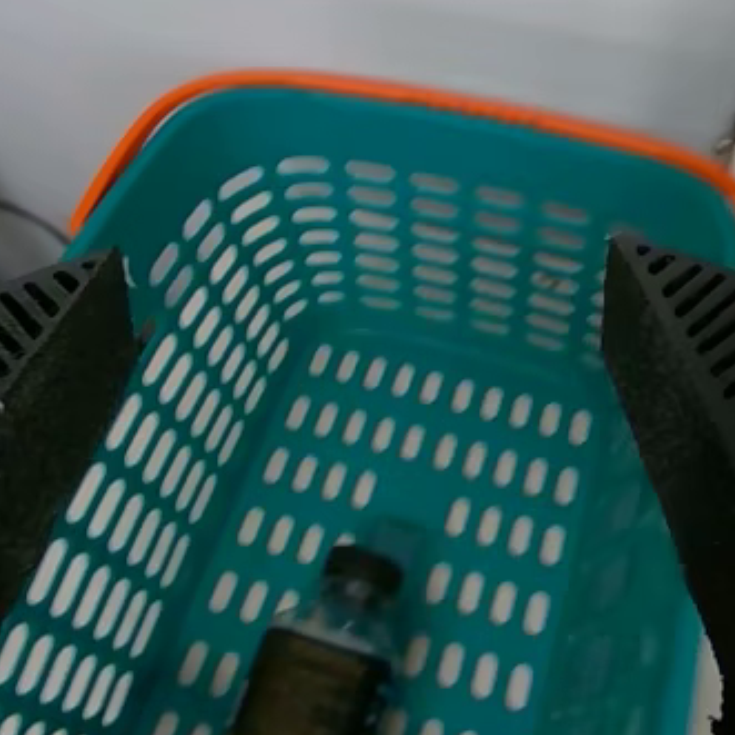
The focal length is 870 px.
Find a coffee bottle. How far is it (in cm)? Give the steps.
Position in the image: (298, 711)
Edge pixels: (254, 667), (380, 712)
Span in pixels = sqrt((380 - 254)^2 + (712 - 667)^2) = 134 px
Real span ≈ 5.9 cm
Distance = focal length * real span / span in pixels = 870 * 5.9 / 134 = 38.3 cm
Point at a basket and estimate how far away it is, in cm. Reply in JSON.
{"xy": [383, 96], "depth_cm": 43.0}
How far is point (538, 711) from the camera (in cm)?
43.0
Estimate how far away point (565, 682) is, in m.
0.395
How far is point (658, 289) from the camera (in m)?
0.116
